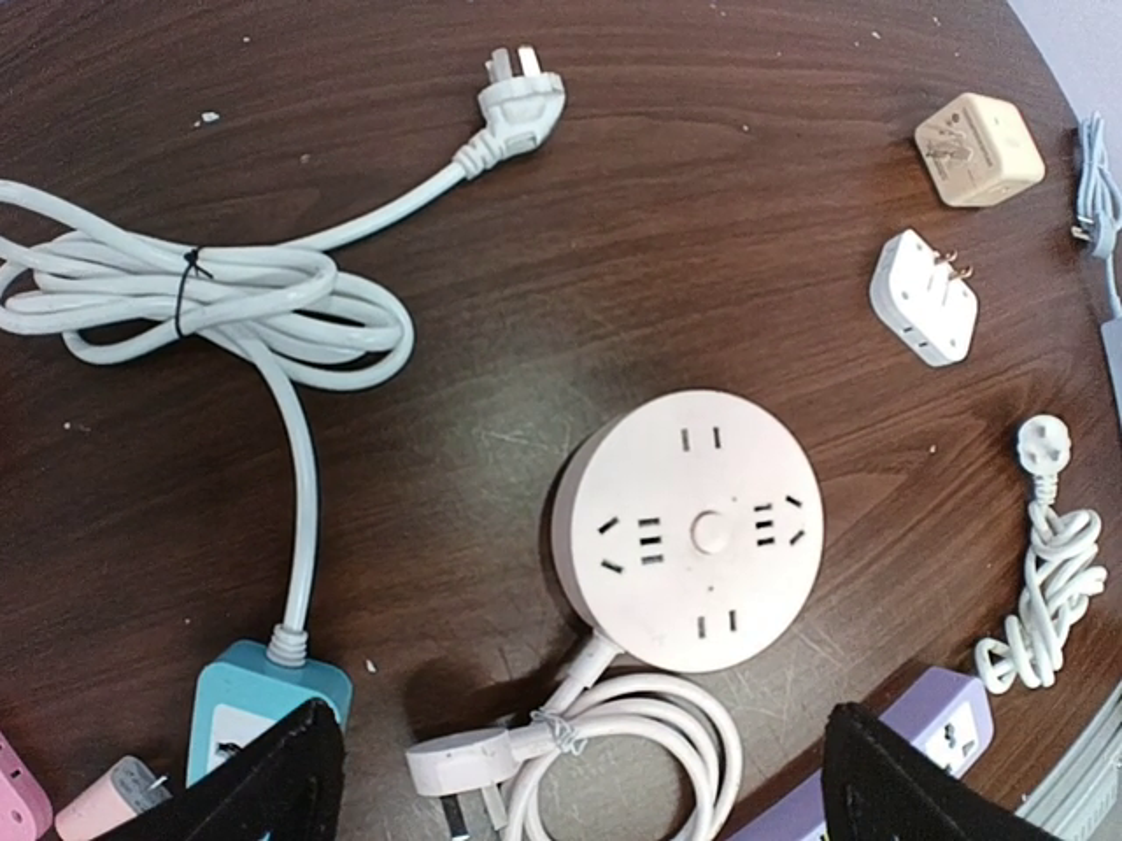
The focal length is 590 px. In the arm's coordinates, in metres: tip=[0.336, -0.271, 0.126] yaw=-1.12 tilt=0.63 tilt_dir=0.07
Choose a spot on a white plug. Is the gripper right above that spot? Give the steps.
White plug: pixel (921, 296)
Spot straight below the gripper: (497, 631)
Gap right in the picture ≈ 0.205 m
Gap up in the picture ≈ 0.148 m
Picture right, in the arm's axes = (cos(yaw), sin(yaw)) = (cos(-1.12), sin(-1.12)) = (0.436, -0.900)
Picture up, in the arm's axes = (-sin(yaw), cos(yaw)) = (0.900, 0.436)
Move = gap right × picture right + gap up × picture up = 0.205 × (0.436, -0.900) + 0.148 × (0.900, 0.436) = (0.223, -0.120) m
Goal = tip + move = (0.336, -0.271) + (0.223, -0.120) = (0.559, -0.391) m
Length of the move = √(0.223² + (-0.120)²) = 0.253 m
Lined up (within 0.02 m)? 0.253 ≥ 0.02, so no
